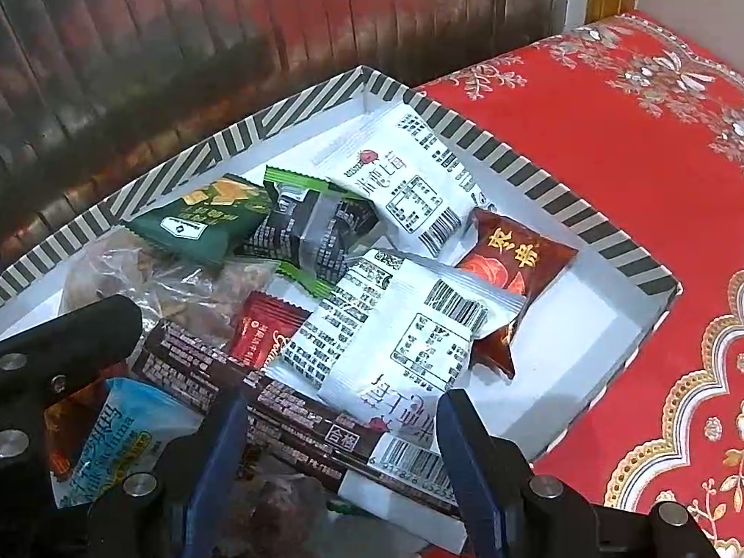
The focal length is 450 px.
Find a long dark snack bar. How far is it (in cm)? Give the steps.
Location: (318, 440)
Endpoints: (284, 461), (315, 399)
Apparent size = sqrt((315 - 284)^2 + (461 - 399)^2) = 69 px
Physical size ≈ 2.2 cm
Distance from the camera = focal length * physical size / apparent size = 450 * 2.2 / 69 = 14.3 cm
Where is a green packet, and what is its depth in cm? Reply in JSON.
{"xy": [208, 222], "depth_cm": 19.5}
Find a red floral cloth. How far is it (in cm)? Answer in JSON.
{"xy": [629, 99], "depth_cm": 28.4}
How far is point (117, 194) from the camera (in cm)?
22.2
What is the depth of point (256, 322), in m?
0.179
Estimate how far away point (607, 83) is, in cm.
29.9
